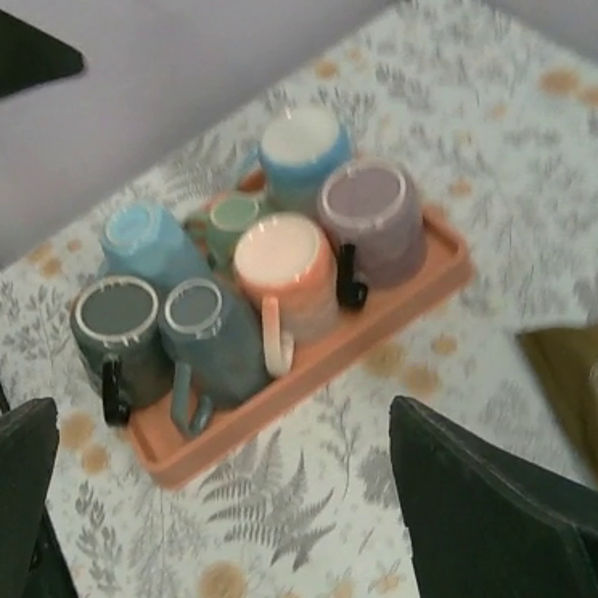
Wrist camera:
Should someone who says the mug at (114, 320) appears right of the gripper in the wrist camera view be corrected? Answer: Yes
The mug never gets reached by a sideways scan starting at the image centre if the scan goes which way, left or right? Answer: Right
